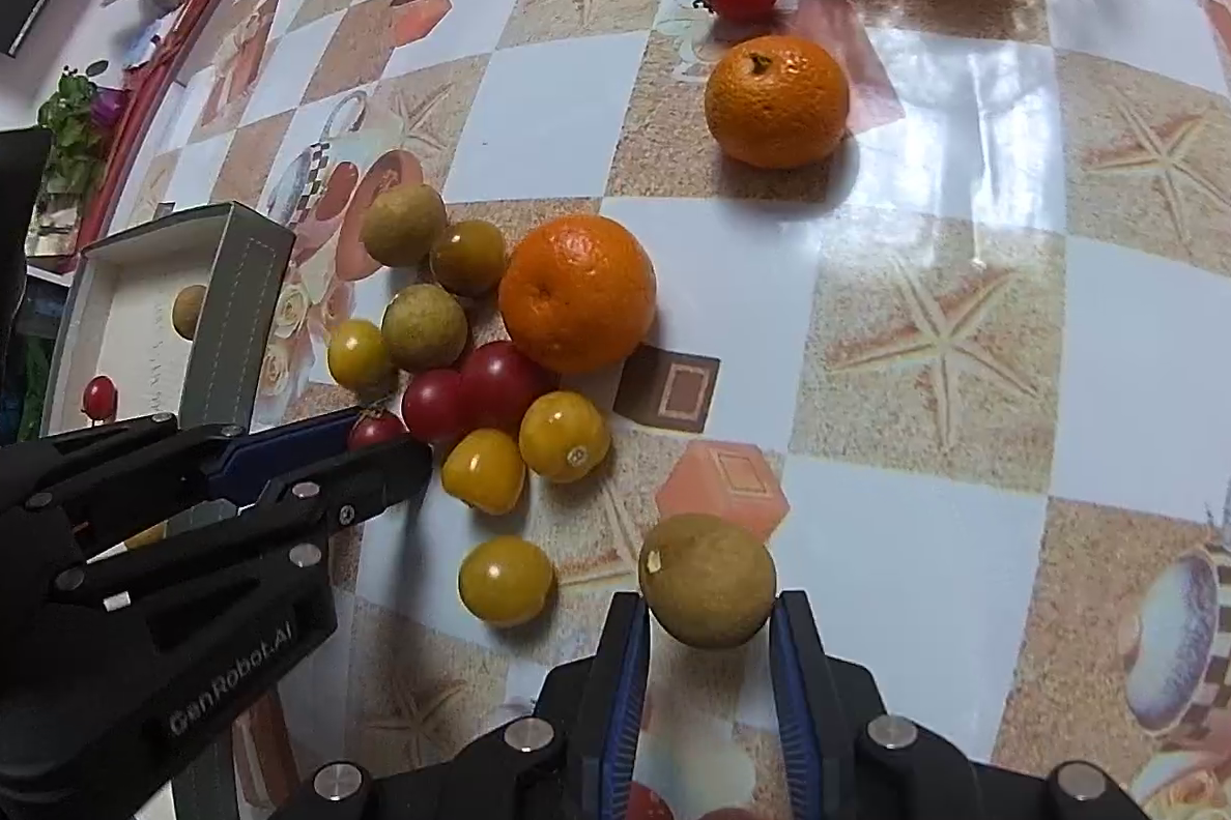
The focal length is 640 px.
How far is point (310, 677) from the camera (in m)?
0.183
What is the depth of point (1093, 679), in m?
0.122
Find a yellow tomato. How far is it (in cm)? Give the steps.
Location: (563, 432)
Edges: (530, 468), (593, 405)
Apparent span = sqrt((593 - 530)**2 + (468 - 405)**2) = 89 px
True span ~ 2.1 cm
Distance = focal length * true span / apparent span = 640 * 2.1 / 89 = 15.1 cm
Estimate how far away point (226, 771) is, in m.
0.189
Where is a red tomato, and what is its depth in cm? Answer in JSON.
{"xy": [499, 380], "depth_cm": 15.1}
